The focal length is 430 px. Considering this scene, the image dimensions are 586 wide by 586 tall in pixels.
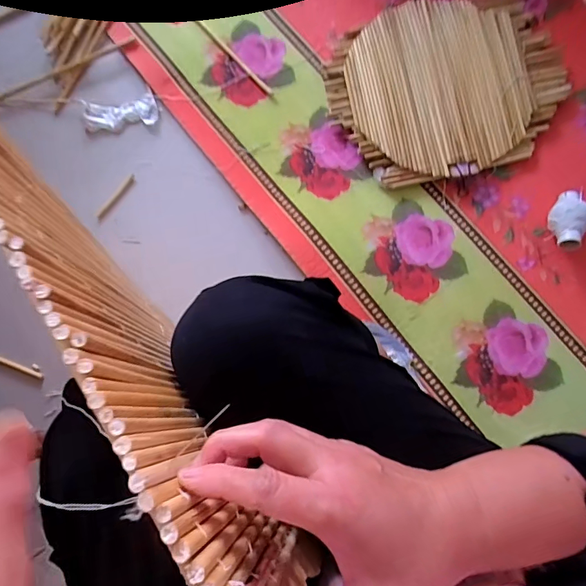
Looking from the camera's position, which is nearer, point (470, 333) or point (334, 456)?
point (334, 456)

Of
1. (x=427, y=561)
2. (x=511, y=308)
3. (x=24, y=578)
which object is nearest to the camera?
(x=24, y=578)

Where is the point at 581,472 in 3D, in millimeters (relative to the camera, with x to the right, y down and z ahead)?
(158, 98, 238)

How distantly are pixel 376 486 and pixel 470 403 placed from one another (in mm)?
516

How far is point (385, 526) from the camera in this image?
211mm

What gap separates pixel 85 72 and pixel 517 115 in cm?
77.9

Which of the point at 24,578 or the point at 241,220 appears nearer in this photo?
the point at 24,578

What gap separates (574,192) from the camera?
0.693 metres

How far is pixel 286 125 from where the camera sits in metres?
0.766

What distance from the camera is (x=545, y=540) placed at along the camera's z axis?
0.738 ft

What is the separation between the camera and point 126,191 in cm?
76.2

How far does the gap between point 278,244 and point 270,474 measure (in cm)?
54.4

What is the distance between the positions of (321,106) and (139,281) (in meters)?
0.444

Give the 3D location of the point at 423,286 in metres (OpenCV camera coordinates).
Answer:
(0.215, -0.011, 0.706)

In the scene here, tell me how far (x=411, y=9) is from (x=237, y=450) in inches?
33.23

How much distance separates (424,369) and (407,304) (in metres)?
0.107

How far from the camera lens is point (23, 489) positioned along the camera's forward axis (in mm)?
161

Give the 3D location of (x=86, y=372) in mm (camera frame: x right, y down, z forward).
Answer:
(-97, 38, 204)

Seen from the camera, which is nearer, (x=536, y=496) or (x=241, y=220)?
(x=536, y=496)

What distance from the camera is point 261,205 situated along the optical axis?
73.6 centimetres

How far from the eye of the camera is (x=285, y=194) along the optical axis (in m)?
0.739

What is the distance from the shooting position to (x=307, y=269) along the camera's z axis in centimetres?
71.7

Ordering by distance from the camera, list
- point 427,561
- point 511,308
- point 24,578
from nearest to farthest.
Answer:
point 24,578, point 427,561, point 511,308
